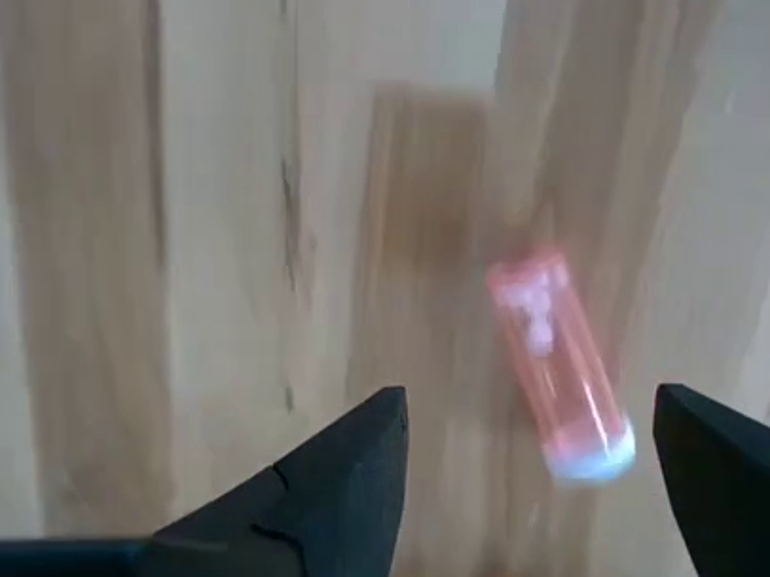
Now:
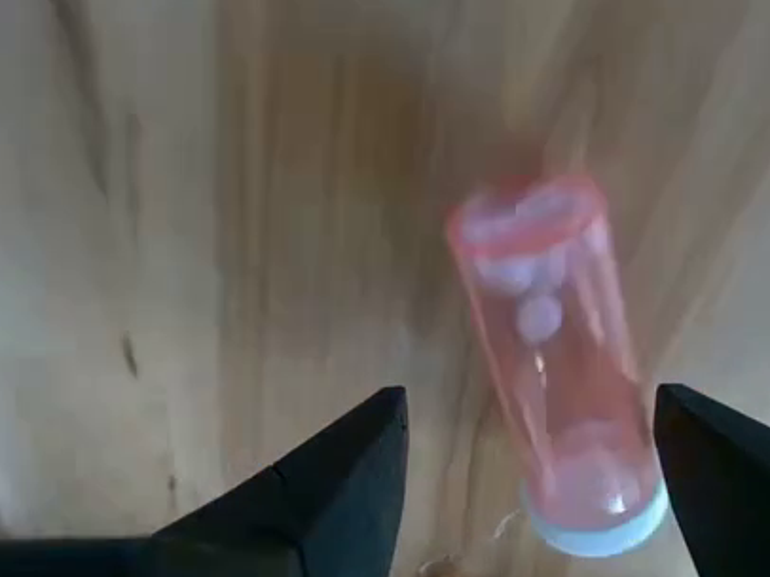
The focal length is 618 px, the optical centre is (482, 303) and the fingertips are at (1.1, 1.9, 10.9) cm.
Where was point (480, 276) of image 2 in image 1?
[503, 307]
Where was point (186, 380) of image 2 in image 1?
[322, 411]
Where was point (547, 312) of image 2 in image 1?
[544, 332]
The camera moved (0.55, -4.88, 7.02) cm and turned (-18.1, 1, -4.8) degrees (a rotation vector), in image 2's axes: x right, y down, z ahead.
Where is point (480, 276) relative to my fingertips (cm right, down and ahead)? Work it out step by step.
Match in image 1: (503, 307)
Lens distortion: small
With the camera's turn undone = (503, 307) rotated by (18.1, -1, 4.8) degrees = (501, 107)
Parallax in y = 107 - 276 = -169 px
Pixels from centre = 107 - 303 = -196 px
Depth = (focal length · move down - pixels from centre · move ahead) / parallax = (618 · (-4.88) - (-196) · 7.02) / (-169) = (-3015.84 - (-1375.92)) / (-169) = -1639.92 / (-169) = 9.7 cm
Right of the camera = (x - centre x) · depth / focal length = (480 - 482) · 9.7 / 618 = 0.0 cm
Down from the camera = (y - centre y) · depth / focal length = (276 - 303) · 9.7 / 618 = -0.4 cm
Offset = (right, down, depth) - fingertips = (0.0, -0.4, 9.7) - (1.1, 1.9, 10.9) = (-1.1, -2.3, -1.2) cm
Between the fingers? no
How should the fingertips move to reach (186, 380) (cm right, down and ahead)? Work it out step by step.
Match in image 1: (322, 411)
Lens distortion: small
With the camera's turn undone = (322, 411) rotated by (18.1, -1, 4.8) degrees = (310, 200)
Parallax in y = 200 - 380 = -180 px
Pixels from centre = 200 - 303 = -103 px
Depth = (focal length · move down - pixels from centre · move ahead) / parallax = (618 · (-4.88) - (-103) · 7.02) / (-180) = (-3015.84 - (-723.06)) / (-180) = -2292.78 / (-180) = 12.7 cm
Right of the camera = (x - centre x) · depth / focal length = (186 - 482) · 12.7 / 618 = -6.1 cm
Down from the camera = (y - centre y) · depth / focal length = (380 - 303) · 12.7 / 618 = 1.6 cm
Offset = (right, down, depth) - fingertips = (-6.1, 1.6, 12.7) - (1.1, 1.9, 10.9) = (-7.2, -0.3, 1.8) cm
Between the fingers? no
